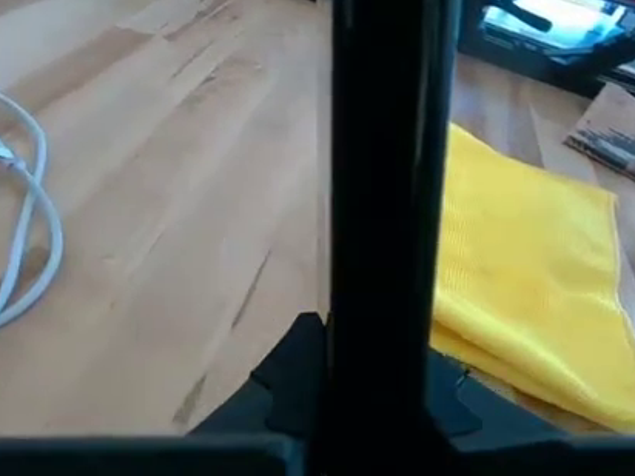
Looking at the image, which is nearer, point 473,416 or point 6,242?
point 473,416

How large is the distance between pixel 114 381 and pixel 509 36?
21.27 inches

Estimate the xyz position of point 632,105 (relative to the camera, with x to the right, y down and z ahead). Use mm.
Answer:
(318, -134, 515)

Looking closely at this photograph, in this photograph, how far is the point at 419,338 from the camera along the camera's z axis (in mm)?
64

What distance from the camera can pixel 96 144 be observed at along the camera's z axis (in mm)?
279

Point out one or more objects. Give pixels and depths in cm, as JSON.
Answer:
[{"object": "phone", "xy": [389, 204], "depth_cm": 5.9}, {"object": "cloth", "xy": [544, 287], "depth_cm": 26.5}]

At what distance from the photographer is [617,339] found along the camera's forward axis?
24.3cm

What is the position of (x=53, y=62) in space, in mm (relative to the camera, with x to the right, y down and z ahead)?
(-179, -119, 333)

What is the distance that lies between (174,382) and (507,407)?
0.15 meters

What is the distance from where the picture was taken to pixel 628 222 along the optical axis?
37.0 centimetres

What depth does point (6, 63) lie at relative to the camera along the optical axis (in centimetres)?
31.7

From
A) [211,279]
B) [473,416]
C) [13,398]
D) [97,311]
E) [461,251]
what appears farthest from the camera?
[461,251]

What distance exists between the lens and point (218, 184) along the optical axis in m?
0.28

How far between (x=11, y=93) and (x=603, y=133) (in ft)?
1.57

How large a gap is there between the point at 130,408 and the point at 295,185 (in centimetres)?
16.4

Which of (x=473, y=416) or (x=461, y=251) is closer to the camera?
(x=473, y=416)

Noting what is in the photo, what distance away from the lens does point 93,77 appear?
331mm

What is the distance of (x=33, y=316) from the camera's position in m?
0.19
